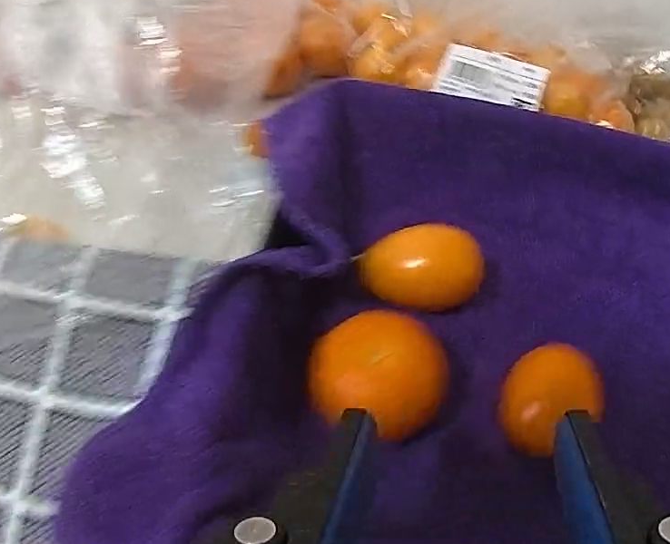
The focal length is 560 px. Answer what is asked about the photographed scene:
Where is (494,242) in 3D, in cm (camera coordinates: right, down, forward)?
(6.7, -1.3, 22.9)

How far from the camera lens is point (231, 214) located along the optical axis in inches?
8.16

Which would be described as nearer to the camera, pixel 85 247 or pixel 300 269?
pixel 300 269

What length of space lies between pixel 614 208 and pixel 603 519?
209mm

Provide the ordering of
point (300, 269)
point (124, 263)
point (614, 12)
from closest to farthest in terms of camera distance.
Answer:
point (300, 269) < point (124, 263) < point (614, 12)

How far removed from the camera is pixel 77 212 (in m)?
0.222

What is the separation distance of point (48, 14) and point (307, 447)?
0.799 feet

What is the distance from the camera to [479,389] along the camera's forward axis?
0.182 meters

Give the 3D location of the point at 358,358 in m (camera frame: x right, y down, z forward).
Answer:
(0.006, 0.025, 0.159)

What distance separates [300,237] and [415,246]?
0.128 feet

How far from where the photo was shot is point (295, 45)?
0.287 m

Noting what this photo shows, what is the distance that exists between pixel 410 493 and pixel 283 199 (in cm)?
10.7

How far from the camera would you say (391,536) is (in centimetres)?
14.7

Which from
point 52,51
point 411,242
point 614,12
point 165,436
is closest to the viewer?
point 165,436

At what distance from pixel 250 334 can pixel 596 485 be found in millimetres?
106

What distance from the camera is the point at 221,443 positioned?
13.4 cm

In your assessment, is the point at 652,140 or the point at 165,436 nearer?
the point at 165,436

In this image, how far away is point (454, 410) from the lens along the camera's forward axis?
0.176 meters

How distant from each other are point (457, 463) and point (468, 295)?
0.061 metres

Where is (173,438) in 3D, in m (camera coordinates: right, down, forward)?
(-0.041, 0.040, 0.130)

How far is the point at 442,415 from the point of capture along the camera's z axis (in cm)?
17.5

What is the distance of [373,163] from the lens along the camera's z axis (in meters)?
0.249

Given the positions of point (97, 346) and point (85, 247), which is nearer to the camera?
point (97, 346)
